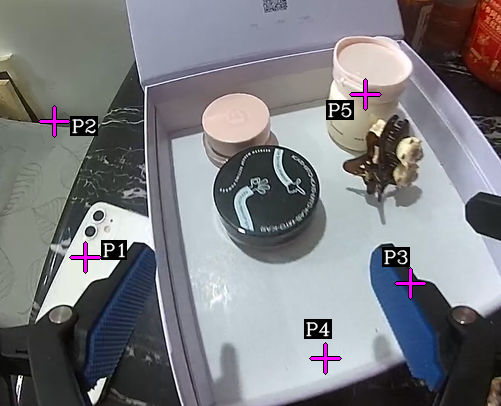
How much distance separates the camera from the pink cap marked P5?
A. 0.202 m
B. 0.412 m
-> A
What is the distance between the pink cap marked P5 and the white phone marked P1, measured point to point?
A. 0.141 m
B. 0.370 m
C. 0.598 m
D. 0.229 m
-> D
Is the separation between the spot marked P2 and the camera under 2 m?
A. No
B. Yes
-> B
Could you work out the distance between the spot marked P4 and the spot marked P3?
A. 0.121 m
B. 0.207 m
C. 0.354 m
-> A
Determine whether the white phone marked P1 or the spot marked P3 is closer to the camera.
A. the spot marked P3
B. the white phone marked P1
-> A
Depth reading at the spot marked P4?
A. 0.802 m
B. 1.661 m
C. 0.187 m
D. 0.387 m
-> C
